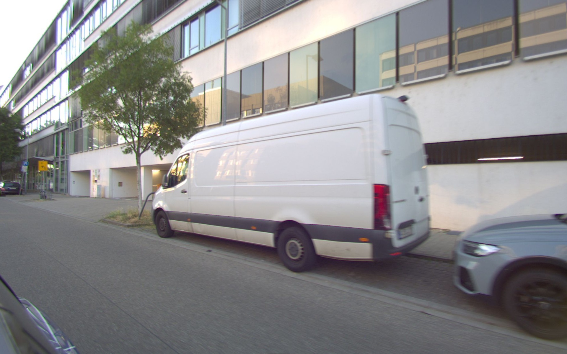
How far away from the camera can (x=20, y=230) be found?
29.8 feet

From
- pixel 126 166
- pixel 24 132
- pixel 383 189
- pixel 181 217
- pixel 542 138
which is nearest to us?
pixel 383 189

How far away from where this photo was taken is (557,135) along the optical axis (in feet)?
23.6

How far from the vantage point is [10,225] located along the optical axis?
10.0 meters

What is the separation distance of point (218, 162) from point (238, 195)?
36.2 inches

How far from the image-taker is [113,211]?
13374mm

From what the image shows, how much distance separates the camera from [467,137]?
7552 millimetres

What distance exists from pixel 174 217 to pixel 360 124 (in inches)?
192

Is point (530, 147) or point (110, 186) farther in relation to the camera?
point (110, 186)

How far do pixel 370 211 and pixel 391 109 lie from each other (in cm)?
134

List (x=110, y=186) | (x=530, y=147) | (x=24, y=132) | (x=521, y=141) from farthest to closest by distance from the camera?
(x=24, y=132)
(x=110, y=186)
(x=530, y=147)
(x=521, y=141)

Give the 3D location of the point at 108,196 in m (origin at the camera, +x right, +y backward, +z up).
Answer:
(-13.55, -23.38, -1.59)

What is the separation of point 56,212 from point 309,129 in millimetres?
14803

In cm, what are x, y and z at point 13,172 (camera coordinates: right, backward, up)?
(-4748, -5272, 67)

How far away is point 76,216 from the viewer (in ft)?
40.0

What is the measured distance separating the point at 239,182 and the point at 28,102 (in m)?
54.6

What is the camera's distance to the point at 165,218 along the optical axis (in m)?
7.16

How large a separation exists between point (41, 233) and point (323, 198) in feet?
28.5

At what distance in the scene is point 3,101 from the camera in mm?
62104

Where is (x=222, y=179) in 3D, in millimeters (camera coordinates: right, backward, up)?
(-1105, -5781, -63)

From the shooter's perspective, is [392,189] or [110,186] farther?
[110,186]

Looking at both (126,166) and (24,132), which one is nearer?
(126,166)

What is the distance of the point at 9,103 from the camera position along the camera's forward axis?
186 ft
